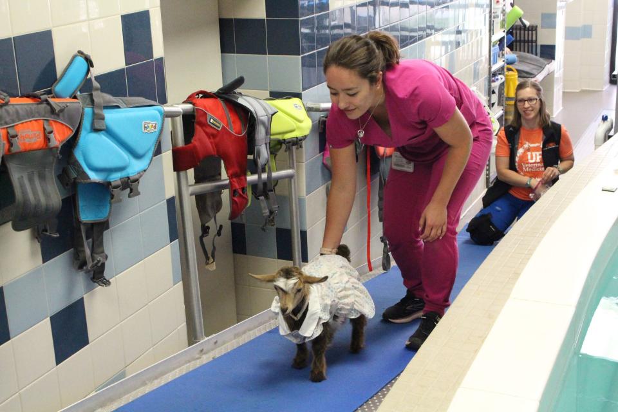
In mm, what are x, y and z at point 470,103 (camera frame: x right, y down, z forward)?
(648, -411, 2947)

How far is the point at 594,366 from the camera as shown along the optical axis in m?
2.42

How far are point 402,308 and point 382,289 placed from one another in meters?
0.45

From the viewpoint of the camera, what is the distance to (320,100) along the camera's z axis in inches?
148

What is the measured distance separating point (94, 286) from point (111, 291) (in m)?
0.09

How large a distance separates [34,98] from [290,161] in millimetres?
1609

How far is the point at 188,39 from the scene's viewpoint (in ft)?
11.3

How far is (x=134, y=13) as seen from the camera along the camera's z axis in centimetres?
258

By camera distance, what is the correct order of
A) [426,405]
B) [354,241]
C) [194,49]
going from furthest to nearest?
[354,241], [194,49], [426,405]

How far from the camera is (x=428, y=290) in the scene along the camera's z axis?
3.02 m

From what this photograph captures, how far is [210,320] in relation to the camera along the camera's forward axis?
3.88 m

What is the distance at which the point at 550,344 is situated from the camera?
179 centimetres

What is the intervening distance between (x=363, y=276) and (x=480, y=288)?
1746 millimetres

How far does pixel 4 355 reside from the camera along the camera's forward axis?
2.15m

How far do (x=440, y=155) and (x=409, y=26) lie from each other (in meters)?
1.89

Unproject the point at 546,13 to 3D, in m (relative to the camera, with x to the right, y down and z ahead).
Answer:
(2.65, -2.14, 8.20)

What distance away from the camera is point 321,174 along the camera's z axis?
3871 mm

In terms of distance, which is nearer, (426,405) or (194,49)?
(426,405)

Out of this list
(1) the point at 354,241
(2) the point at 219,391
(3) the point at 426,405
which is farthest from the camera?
(1) the point at 354,241

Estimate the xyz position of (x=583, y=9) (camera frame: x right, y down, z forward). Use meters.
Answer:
(3.60, -2.57, 9.64)

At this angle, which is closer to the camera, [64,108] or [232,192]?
[64,108]

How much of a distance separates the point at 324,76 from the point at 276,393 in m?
1.78

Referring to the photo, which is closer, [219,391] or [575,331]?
[575,331]
